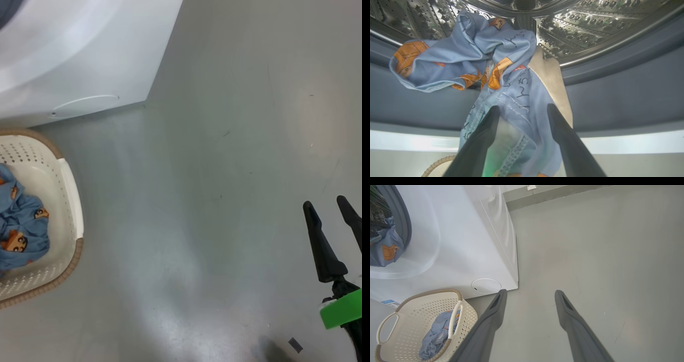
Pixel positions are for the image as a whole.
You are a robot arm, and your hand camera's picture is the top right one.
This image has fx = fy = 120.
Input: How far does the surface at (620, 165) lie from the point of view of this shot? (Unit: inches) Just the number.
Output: 16.0
